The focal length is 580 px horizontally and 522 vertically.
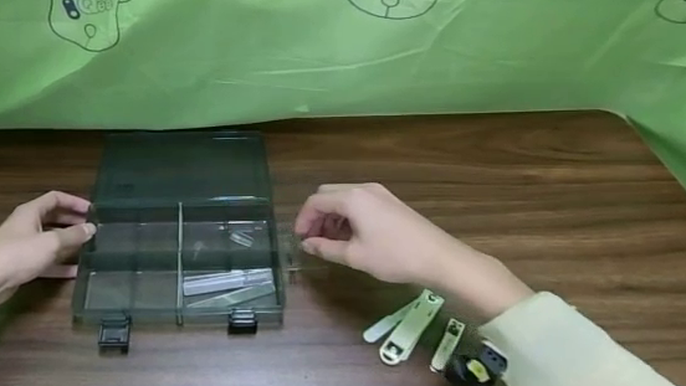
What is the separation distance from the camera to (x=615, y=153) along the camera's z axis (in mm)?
806

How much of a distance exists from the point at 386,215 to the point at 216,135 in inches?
11.83

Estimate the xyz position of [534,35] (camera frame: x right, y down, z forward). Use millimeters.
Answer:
(201, -188, 659)

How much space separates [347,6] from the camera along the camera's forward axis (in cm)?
57.1

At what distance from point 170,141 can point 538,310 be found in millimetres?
432

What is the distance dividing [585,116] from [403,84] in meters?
0.289

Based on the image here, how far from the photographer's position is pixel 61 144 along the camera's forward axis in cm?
69.1

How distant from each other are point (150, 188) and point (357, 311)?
256 mm

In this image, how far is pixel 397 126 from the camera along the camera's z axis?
0.777 metres

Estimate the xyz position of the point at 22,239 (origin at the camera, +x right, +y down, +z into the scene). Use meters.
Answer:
(-0.274, 0.050, 0.471)

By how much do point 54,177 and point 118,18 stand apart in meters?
0.276

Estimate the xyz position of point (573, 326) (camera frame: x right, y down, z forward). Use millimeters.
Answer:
(148, 94, 462)

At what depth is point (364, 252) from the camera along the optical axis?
51.0cm

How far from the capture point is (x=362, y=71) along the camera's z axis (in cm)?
64.3

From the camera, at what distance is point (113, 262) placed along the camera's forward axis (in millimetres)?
583

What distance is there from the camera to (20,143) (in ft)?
2.211

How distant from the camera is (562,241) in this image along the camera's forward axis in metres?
0.696

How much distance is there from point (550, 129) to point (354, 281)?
37.1cm
